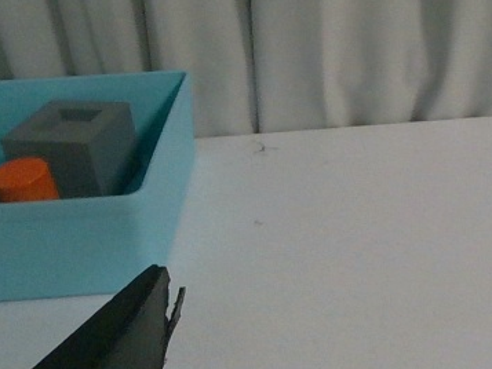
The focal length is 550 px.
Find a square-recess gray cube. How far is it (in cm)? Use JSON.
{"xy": [84, 139], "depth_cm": 50.8}
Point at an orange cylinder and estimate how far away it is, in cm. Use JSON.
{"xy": [21, 181], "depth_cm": 46.1}
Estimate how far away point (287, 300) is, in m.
0.456
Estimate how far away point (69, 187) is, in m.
0.531
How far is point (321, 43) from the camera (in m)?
0.626
